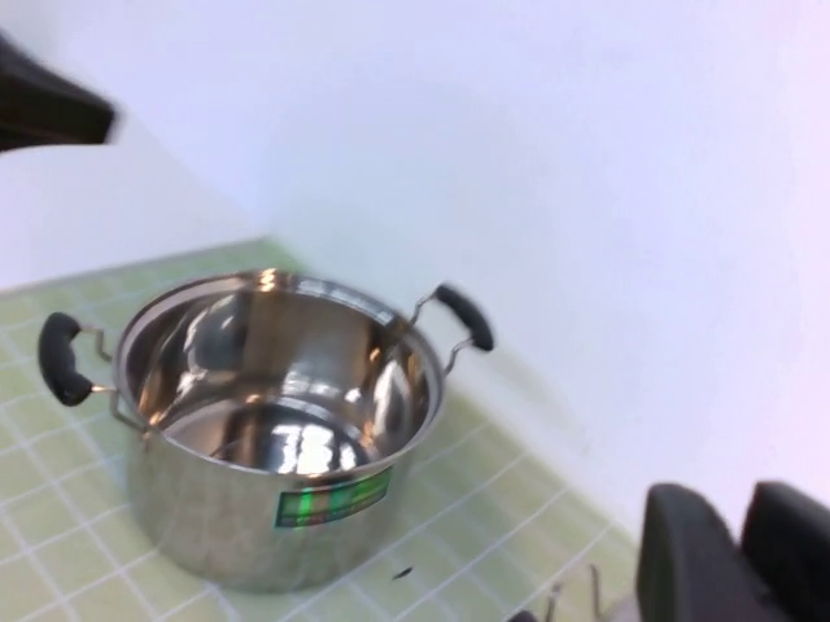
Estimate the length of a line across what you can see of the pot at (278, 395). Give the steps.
Physical size ≈ 24.0 cm
Opposite edges: (248, 273), (319, 583)
Size in pixels = √((319 − 248)² + (583 − 273)²) = 318 px
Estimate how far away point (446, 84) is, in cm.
66.5
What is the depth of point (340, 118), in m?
0.78
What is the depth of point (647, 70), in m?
0.53
